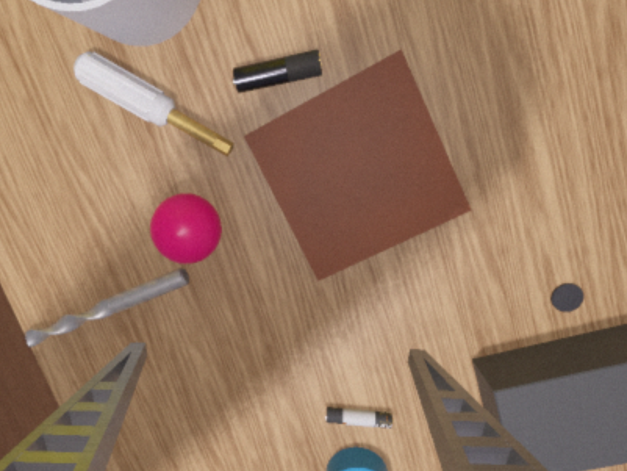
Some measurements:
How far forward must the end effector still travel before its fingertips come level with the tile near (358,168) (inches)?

6.2 in

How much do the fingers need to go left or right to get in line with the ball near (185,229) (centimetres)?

5.3 cm to the left

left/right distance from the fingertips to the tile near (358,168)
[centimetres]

4.7 cm to the right

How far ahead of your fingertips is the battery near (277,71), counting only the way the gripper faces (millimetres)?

164 mm

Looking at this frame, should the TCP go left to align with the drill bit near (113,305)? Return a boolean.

true

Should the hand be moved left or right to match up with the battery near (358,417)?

right

